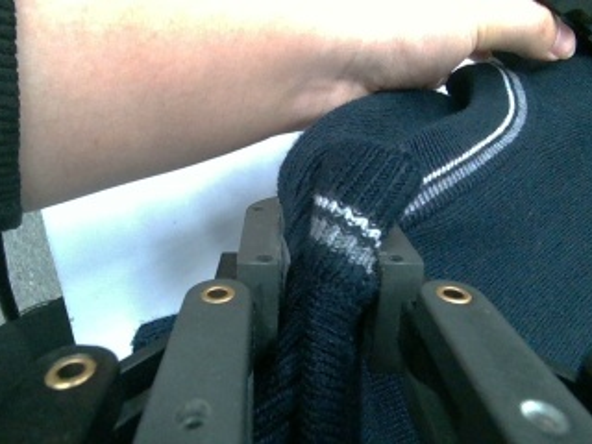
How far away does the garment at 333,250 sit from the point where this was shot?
0.083m.
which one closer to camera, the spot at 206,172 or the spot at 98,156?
The spot at 98,156.
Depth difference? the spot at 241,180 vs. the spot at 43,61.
0.126m.
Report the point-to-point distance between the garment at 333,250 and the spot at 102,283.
0.133m.
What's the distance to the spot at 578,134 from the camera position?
0.186m.
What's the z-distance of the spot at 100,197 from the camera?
0.200m.
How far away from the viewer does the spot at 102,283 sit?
0.175m.
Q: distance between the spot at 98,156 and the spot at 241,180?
0.109m.
